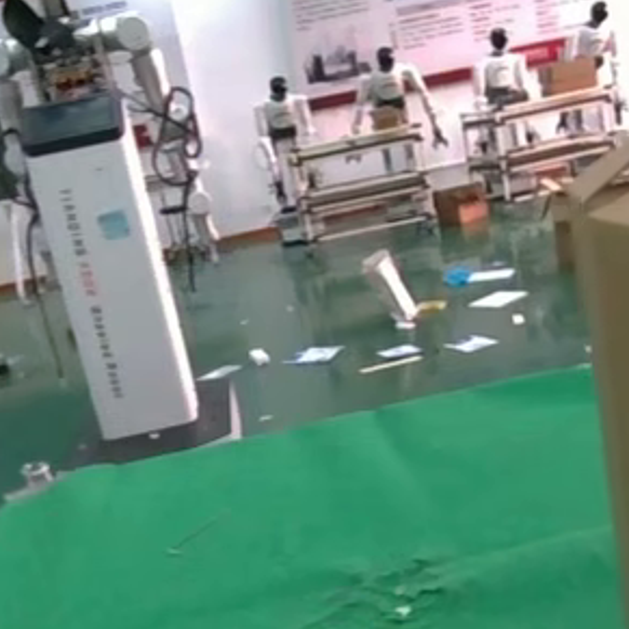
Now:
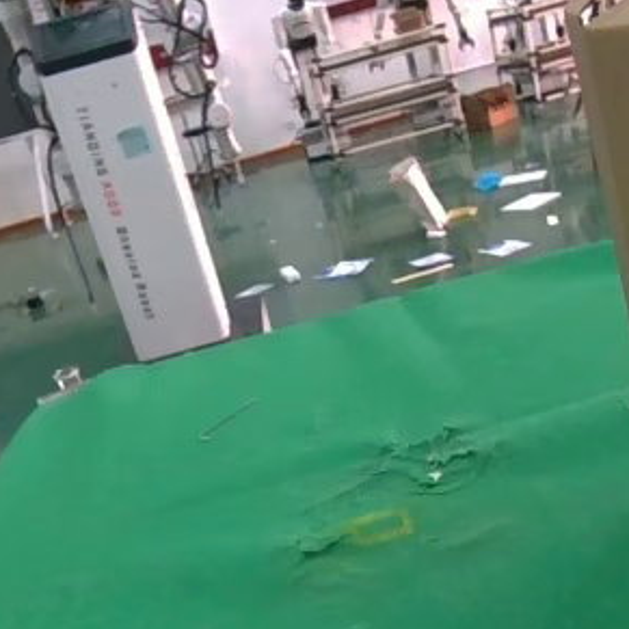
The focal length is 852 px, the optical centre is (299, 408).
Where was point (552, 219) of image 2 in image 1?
[518, 318]
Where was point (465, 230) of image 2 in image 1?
[433, 323]
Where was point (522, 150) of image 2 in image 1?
[490, 247]
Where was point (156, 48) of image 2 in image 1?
[140, 128]
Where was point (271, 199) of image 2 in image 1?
[244, 280]
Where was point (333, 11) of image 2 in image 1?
[314, 104]
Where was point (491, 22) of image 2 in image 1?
[465, 125]
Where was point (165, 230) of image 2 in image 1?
[139, 311]
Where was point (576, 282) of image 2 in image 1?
[543, 409]
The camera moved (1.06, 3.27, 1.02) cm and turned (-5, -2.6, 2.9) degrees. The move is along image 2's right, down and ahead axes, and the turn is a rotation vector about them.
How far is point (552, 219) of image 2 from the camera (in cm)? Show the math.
In image 1: (518, 318)
Lens distortion: small
Corrected for the turn = (518, 318) rotated by (5, 2.6, -2.9) degrees = (556, 228)
Disparity in y = 228 − 219 = 9 px, too small to triangulate
Depth ≈ 317.1 cm
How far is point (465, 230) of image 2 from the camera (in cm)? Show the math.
In image 1: (433, 323)
Lens distortion: small
Corrected for the turn = (433, 323) rotated by (5, 2.6, -2.9) degrees = (468, 238)
Disparity in y = 238 − 230 = 8 px, too small to triangulate
Depth ≈ 330.4 cm
